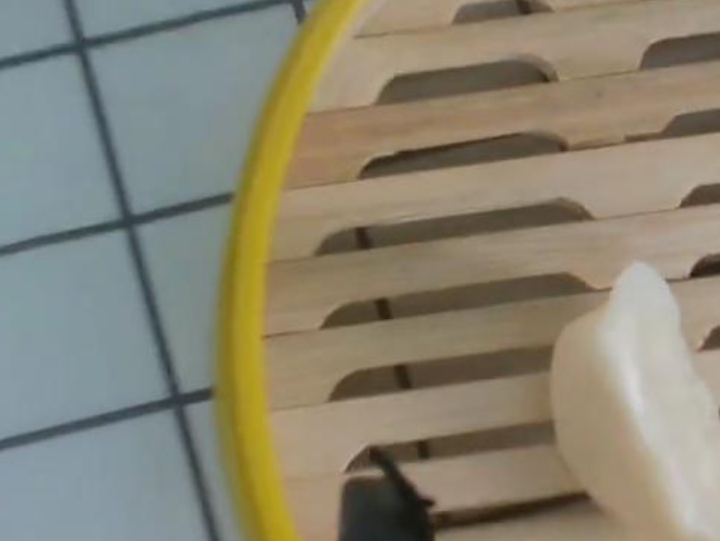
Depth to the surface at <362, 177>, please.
around 25.0 cm
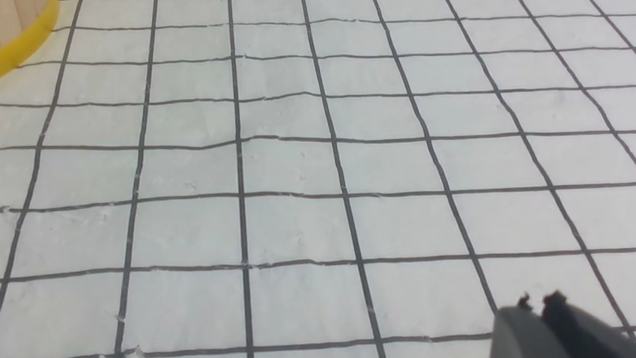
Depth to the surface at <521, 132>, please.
around 35.4 cm
